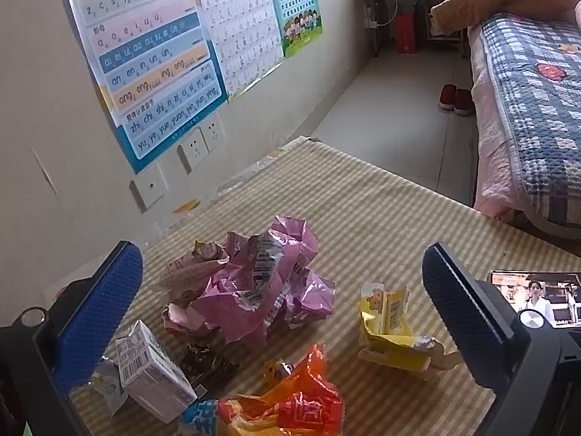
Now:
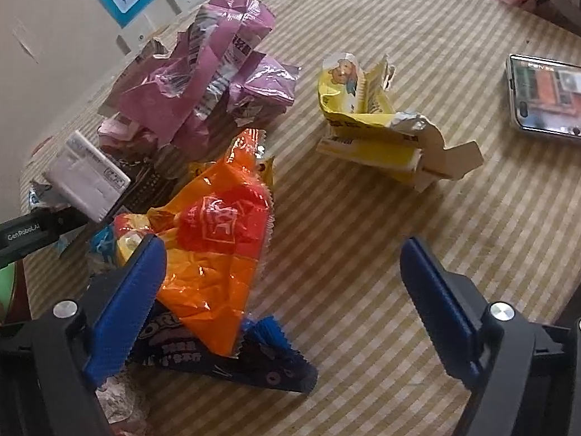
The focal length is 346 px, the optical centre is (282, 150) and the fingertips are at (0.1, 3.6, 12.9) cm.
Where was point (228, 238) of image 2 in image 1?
[317, 420]
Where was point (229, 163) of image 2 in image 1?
[309, 372]
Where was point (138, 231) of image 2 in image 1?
[239, 414]
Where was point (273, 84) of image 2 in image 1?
[319, 299]
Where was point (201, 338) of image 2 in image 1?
out of view
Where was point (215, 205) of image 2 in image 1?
[302, 399]
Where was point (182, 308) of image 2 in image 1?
out of view
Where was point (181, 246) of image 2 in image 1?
[280, 425]
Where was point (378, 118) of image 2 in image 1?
[404, 340]
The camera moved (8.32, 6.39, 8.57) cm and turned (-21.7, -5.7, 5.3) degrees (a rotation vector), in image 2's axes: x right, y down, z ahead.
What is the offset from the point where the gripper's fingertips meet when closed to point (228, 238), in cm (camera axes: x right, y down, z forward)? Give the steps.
In image 1: (317, 420)
Lens distortion: too large to triangulate
Depth by eye ≈ 15.2 cm
Right of the camera = (x - centre x) × depth / focal length = (228 - 282) × 15.2 / 346 = -2.4 cm
Down from the camera = (y - centre y) × depth / focal length = (238 - 150) × 15.2 / 346 = 3.9 cm
From the fingertips = (right, down, depth) - fingertips = (-2.4, 3.9, 15.2) - (0.1, 3.6, 12.9) = (-2.5, 0.3, 2.3) cm
Between the fingers? no
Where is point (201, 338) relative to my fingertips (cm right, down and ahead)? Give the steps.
In image 1: out of view, so can't triangulate
Depth by eye ≈ 12.5 cm
Right of the camera ≈ -3.3 cm
Down from the camera ≈ 7.8 cm
From the fingertips = (right, down, depth) - fingertips = (-3.3, 7.8, 12.5) - (0.1, 3.6, 12.9) = (-3.4, 4.2, -0.4) cm
Between the fingers? no
